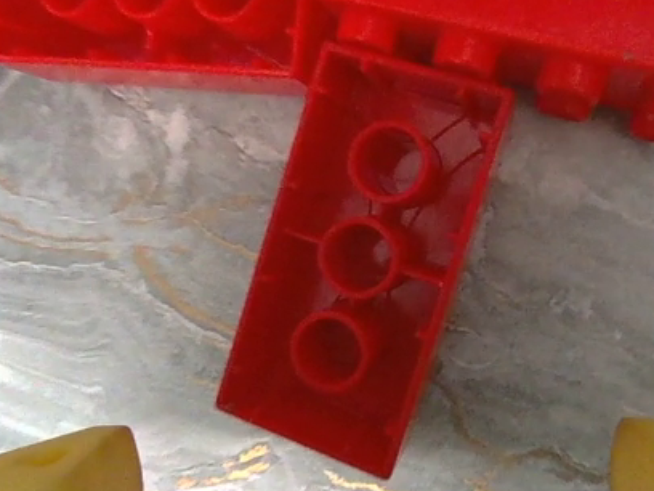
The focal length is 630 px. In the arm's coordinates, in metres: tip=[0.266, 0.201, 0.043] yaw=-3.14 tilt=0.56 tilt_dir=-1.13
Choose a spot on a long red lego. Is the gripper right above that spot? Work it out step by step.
Long red lego: pixel (396, 140)
Going straight down, the gripper lands at: (384, 444)
Error right in the picture: about 0.001 m
Error up in the picture: about 0.049 m
Picture right, in the arm's axes = (cos(yaw), sin(yaw)) = (cos(-3.14), sin(-3.14)) = (-1.000, -0.002)
Picture up, in the arm's axes = (-sin(yaw), cos(yaw)) = (0.002, -1.000)
Move = error right * picture right + error up * picture up = 0.001 * (-1.000, -0.002) + 0.049 * (0.002, -1.000) = (-0.001, -0.049) m
New position = tip + move = (0.266, 0.201) + (-0.001, -0.049) = (0.265, 0.152) m
Distance to move = sqrt((-0.001)^2 + (-0.049)^2) = 0.049 m
Lined up (within 0.02 m)? 0.049 >= 0.02, so no
